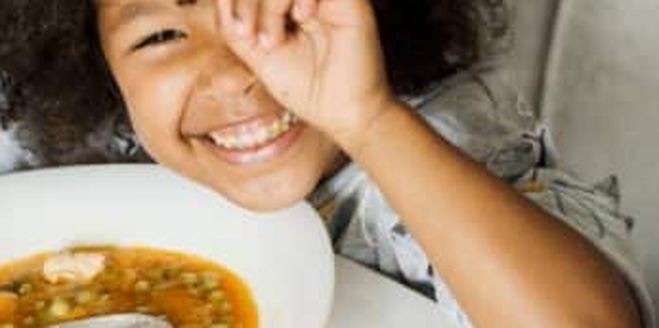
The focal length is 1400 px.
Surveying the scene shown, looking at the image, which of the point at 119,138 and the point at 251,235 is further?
the point at 119,138

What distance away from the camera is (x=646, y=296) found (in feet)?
2.96

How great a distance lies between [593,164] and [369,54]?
441 millimetres

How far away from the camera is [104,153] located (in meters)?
1.13

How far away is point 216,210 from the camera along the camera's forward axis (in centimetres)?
94

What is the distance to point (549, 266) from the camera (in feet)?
2.74

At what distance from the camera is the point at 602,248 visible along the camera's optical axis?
896mm

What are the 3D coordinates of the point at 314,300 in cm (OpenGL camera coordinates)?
(-1, -8, -82)

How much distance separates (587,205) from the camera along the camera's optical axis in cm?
94

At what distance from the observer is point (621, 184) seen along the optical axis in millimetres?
1186

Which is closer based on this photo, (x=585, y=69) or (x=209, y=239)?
(x=209, y=239)

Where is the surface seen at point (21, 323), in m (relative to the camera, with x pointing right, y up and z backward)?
(-0.19, -0.10, -0.87)

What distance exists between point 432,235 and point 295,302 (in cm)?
9

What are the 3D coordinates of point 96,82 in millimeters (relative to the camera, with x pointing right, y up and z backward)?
(-181, 63, -1079)

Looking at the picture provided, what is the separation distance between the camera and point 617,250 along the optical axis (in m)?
0.91

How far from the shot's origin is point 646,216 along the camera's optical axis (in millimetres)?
1171

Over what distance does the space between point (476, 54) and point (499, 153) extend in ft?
0.44

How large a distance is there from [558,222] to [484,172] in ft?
0.19

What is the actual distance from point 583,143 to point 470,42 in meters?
0.19

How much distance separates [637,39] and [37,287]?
512mm

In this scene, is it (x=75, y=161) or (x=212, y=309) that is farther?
(x=75, y=161)
